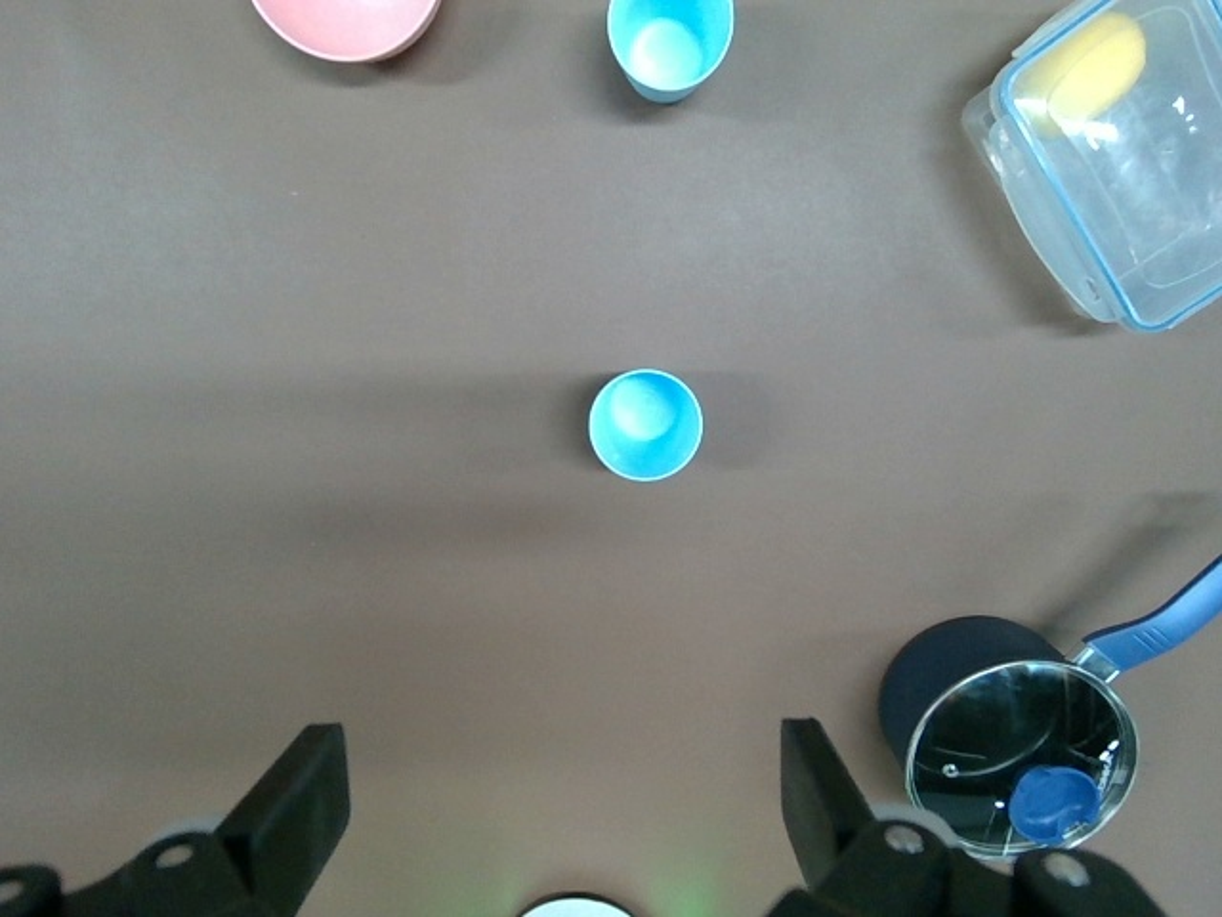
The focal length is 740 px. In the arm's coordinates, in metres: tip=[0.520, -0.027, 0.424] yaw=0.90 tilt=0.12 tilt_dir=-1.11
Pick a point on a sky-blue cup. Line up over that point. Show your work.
Sky-blue cup: at (644, 423)
Where the gripper would land: (623, 418)
Gap right in the picture ≈ 0.016 m
Gap up in the picture ≈ -0.004 m
Picture right, in the arm's axes = (cos(yaw), sin(yaw)) = (cos(0.90), sin(0.90)) = (0.622, 0.783)
Picture up, in the arm's axes = (-sin(yaw), cos(yaw)) = (-0.783, 0.622)
Move = gap right · picture right + gap up · picture up = 0.016 · (0.622, 0.783) + (-0.004) · (-0.783, 0.622) = (0.013, 0.010) m
New position = tip + move = (0.520, -0.027) + (0.013, 0.010) = (0.533, -0.017) m
Distance to move = √(0.013² + 0.010²) = 0.016 m
Lined up before moving (within 0.02 m)? 0.016 < 0.02, so yes
